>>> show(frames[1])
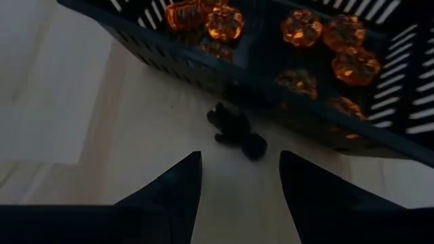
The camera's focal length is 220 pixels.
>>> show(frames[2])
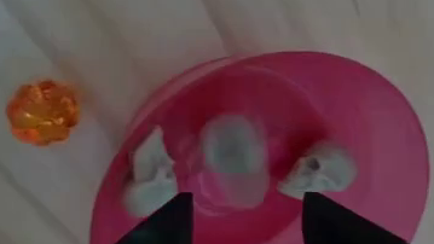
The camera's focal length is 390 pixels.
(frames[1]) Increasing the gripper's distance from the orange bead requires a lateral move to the left.
